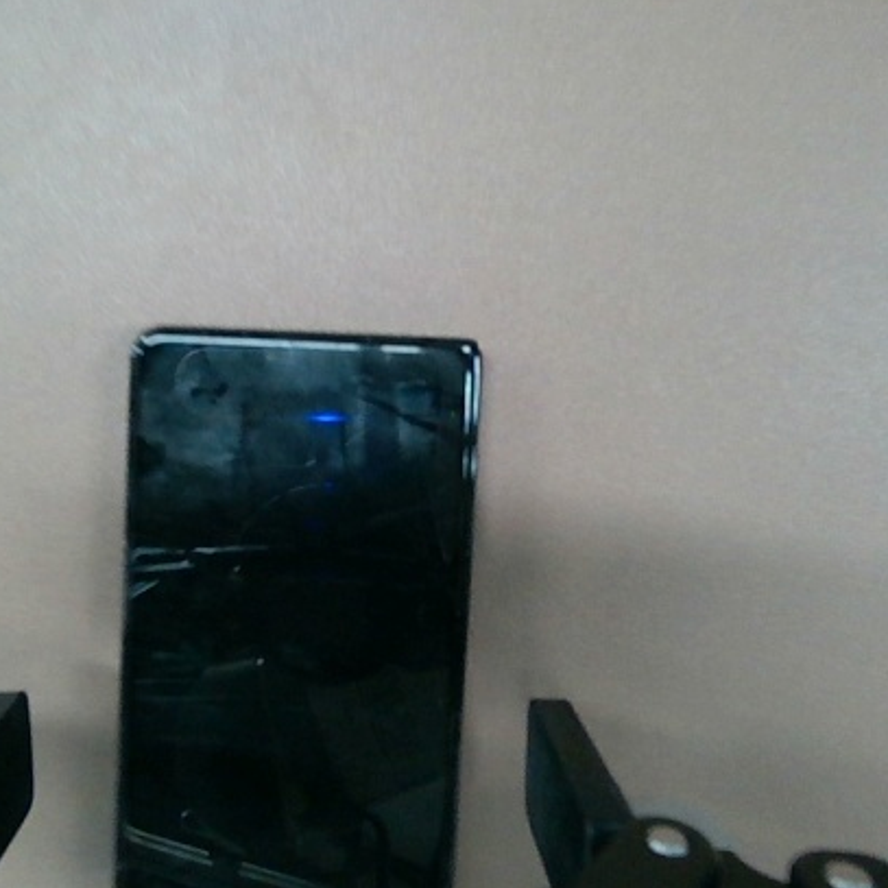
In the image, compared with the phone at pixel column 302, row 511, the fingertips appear lower.
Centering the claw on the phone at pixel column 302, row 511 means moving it 2 mm right and 38 mm up.
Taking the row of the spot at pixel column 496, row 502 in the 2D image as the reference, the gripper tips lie below it.
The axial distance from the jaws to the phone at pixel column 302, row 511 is 15 mm.
